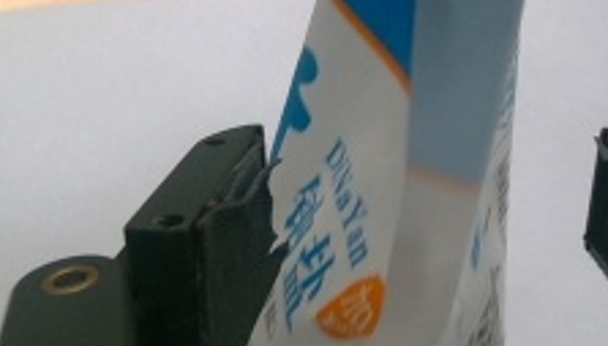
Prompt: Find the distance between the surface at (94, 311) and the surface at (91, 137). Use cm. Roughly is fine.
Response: 21 cm.

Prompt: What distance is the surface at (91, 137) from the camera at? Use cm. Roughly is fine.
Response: 26 cm.

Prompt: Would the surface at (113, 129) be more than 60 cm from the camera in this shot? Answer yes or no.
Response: No.

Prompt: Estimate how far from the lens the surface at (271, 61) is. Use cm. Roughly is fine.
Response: 33 cm.

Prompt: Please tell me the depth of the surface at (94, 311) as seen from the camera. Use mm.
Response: 69 mm.

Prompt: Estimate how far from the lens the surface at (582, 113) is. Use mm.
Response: 356 mm.

